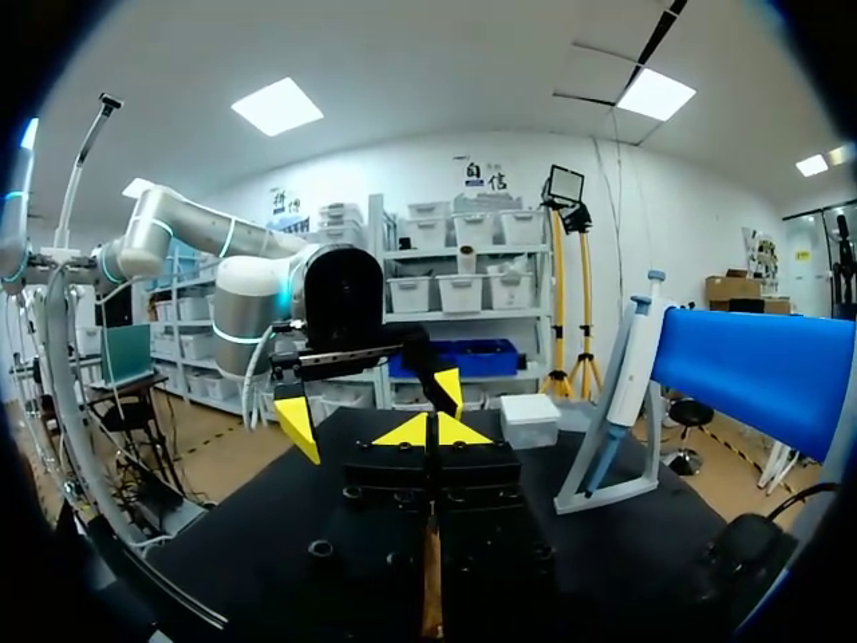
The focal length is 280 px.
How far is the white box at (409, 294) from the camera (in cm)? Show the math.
Actual size ≈ 22.3 cm
Endpoints: (408, 277), (410, 310)
Apparent size = √((410 − 408)² + (310 − 277)²) = 33 px
Distance from the camera = focal length × actual size / apparent size = 280 × 22.3 / 33 = 189.2 cm
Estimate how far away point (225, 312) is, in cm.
28.5
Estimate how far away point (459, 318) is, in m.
1.795
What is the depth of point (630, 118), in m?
1.629
